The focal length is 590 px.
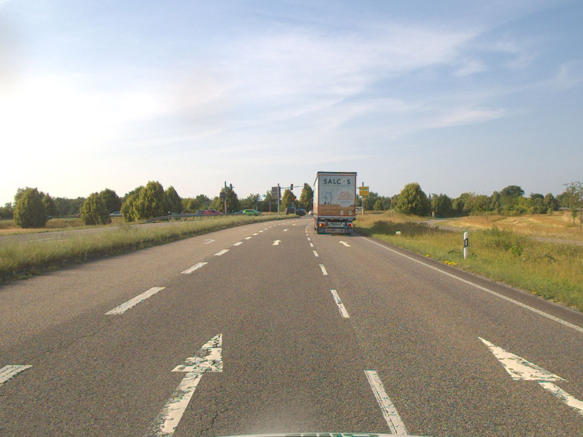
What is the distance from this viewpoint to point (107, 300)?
998 centimetres

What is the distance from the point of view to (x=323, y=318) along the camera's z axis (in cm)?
848

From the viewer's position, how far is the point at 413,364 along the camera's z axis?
5.96 meters

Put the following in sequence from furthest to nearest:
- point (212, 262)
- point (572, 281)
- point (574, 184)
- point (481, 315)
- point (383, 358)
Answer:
point (574, 184), point (212, 262), point (572, 281), point (481, 315), point (383, 358)

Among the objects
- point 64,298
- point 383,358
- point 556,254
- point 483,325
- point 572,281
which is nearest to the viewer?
point 383,358

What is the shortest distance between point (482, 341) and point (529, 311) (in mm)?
2680

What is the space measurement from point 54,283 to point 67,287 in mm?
880

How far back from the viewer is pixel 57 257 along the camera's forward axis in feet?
51.9

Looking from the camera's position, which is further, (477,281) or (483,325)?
(477,281)

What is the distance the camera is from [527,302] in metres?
10.2

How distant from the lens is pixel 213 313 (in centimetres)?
885

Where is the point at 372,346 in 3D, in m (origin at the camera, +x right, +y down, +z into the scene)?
(0.93, 1.39, 6.69)

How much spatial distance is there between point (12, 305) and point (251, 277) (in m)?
5.50

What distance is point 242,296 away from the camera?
1053 centimetres

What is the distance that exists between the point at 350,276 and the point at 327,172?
24746mm

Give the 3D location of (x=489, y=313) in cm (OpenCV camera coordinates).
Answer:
(302, 138, 893)

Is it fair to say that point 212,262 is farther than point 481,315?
Yes

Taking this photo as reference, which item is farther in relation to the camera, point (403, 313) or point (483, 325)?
point (403, 313)

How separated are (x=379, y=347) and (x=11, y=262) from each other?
33.2ft

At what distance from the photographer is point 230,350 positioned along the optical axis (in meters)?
6.50

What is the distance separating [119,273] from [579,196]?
37.7 metres

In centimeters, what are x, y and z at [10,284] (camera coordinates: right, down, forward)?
(-575, 128, 1214)

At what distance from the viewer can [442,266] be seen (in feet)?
56.6
